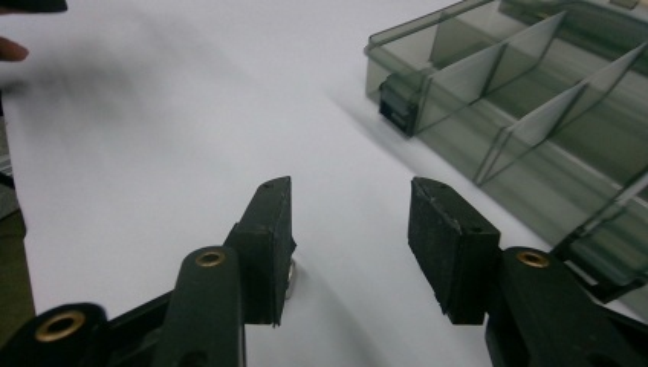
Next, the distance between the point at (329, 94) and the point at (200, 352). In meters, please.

Around 0.204 meters, point to point.

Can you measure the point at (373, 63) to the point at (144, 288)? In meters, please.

It's about 0.169 meters.

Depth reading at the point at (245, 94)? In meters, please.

Close to 0.230 meters.

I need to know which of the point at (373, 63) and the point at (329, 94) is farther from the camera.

The point at (329, 94), by depth.

